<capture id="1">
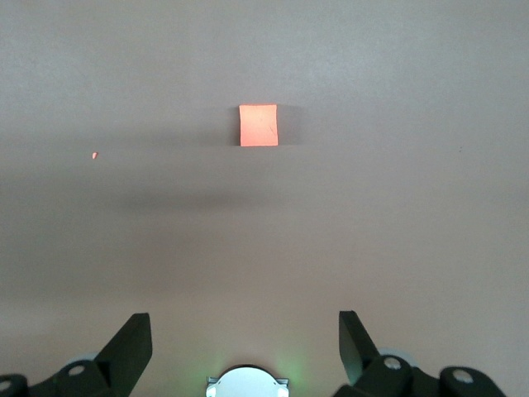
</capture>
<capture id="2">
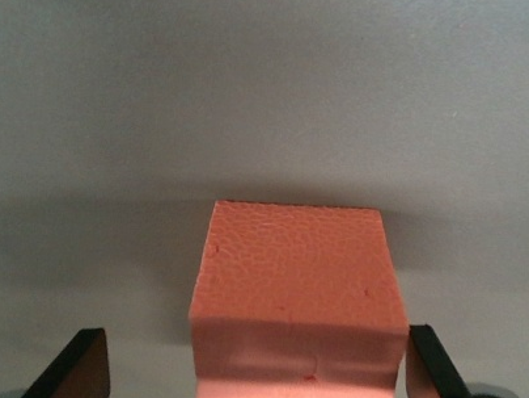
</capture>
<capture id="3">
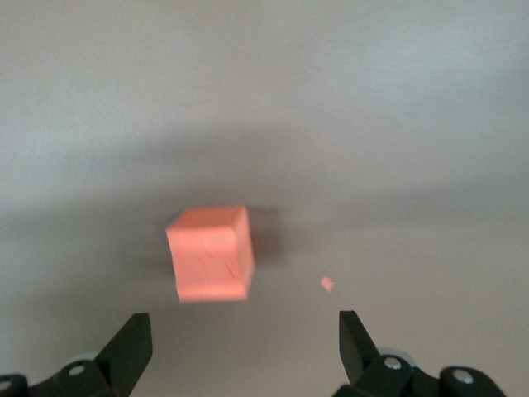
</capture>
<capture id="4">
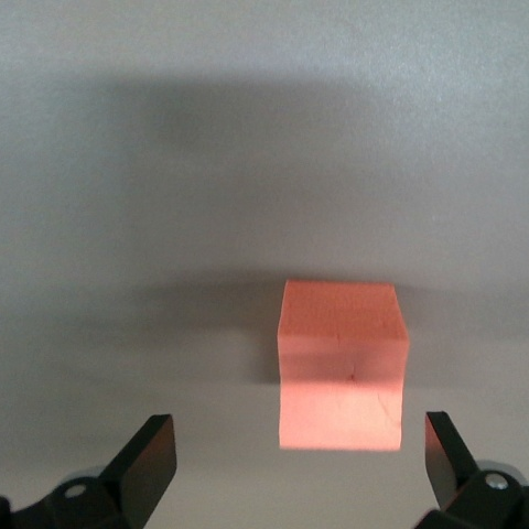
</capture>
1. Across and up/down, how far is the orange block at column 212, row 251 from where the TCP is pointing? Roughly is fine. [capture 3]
It needs 32 mm to the left and 8 mm up.
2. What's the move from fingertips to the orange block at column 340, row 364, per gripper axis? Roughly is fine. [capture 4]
16 mm to the right, 13 mm up and 28 mm forward to get there.
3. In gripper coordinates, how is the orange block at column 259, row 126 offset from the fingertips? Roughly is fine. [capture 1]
Travel 2 mm to the right, 135 mm up and 355 mm forward.
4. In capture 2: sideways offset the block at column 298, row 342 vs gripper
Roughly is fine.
13 mm to the right or so.
